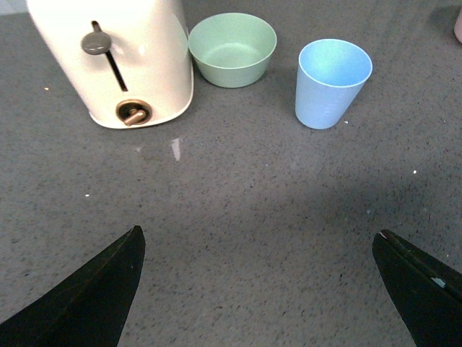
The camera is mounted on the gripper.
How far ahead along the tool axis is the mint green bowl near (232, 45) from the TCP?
41 cm ahead.
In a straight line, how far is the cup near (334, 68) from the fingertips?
31 cm from the fingertips.
